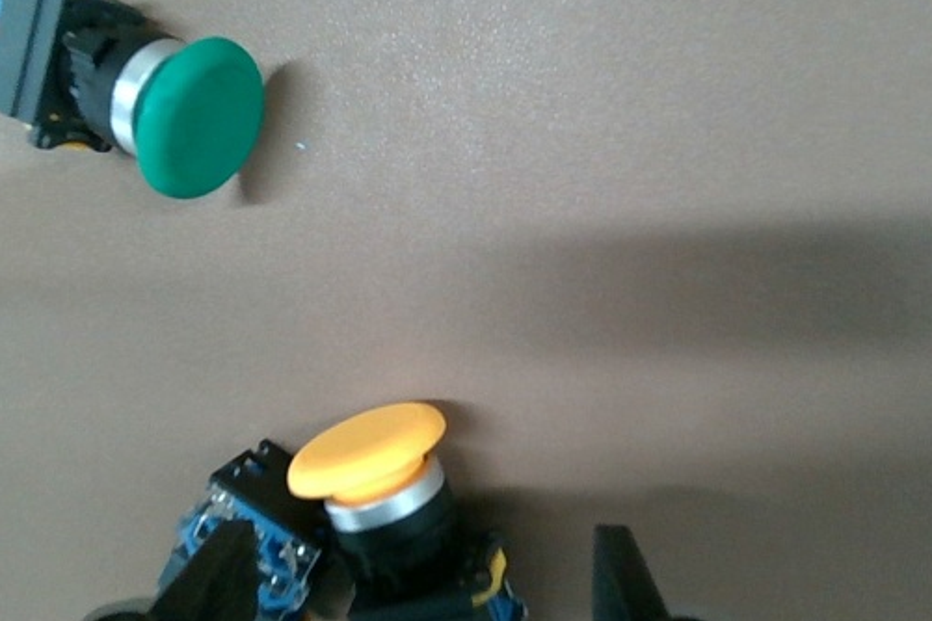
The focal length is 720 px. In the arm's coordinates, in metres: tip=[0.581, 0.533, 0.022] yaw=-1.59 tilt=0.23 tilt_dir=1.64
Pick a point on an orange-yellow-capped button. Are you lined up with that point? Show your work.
Orange-yellow-capped button: pixel (367, 454)
Going straight down, the gripper lands at: (429, 551)
Gap right in the image ≈ -0.011 m
Gap up in the image ≈ 0.025 m
Image right, in the arm's axes = (cos(yaw), sin(yaw)) = (cos(-1.59), sin(-1.59)) = (-0.019, -1.000)
Image up, in the arm's axes = (-sin(yaw), cos(yaw)) = (1.000, -0.019)
Move = gap right × image right + gap up × image up = -0.011 × (-0.019, -1.000) + 0.025 × (1.000, -0.019) = (0.025, 0.011) m
Target = tip + move = (0.581, 0.533) + (0.025, 0.011) = (0.606, 0.544) m
Length of the move = √(0.025² + 0.011²) = 0.027 m
Lined up (within 0.02 m)? 0.027 ≥ 0.02, so no
